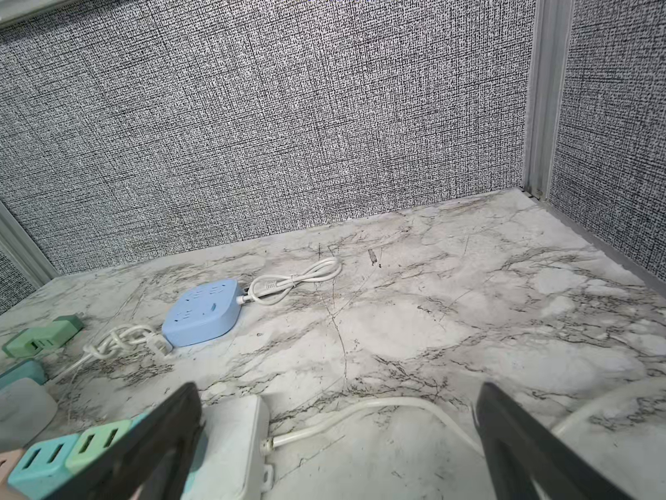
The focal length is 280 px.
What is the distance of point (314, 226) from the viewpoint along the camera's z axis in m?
0.618

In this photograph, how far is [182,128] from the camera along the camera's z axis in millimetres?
554

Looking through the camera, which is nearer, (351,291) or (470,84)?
(351,291)

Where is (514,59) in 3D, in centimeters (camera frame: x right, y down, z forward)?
(29.1, -28.3, 42.8)

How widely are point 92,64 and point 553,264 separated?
2.683 feet

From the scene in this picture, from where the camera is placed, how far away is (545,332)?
0.276 meters

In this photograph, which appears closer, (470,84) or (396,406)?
(396,406)

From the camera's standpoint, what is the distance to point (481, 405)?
93mm

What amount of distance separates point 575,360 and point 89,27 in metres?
0.825

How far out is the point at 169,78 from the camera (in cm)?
51.3

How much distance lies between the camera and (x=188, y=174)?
597 mm

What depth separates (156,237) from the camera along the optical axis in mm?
679

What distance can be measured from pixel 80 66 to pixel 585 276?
34.04 inches

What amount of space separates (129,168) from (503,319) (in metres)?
0.732

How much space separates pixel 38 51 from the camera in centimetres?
52.0

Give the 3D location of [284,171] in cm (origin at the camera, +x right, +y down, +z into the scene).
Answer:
(-9.6, -14.9, 56.4)

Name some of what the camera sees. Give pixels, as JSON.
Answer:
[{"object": "cord", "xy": [386, 402]}]
